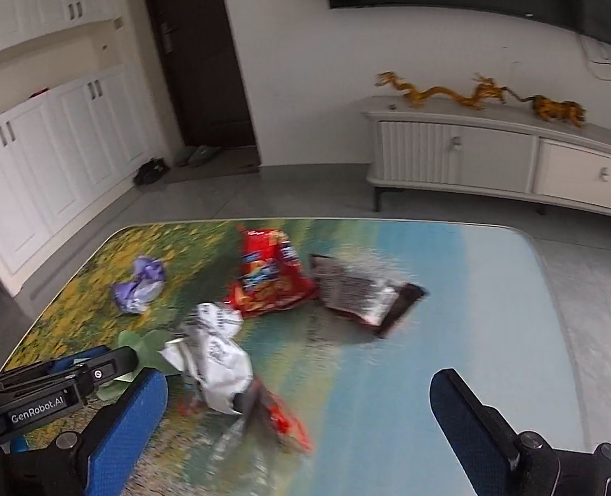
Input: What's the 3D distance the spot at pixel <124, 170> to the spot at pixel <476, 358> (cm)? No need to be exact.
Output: about 244 centimeters
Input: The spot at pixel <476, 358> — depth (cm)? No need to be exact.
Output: about 20 centimeters
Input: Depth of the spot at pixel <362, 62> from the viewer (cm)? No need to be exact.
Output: about 119 centimeters
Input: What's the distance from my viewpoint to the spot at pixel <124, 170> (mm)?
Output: about 2065 millimeters
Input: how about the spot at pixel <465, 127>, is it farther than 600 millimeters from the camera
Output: yes
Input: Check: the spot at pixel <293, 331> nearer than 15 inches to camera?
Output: yes
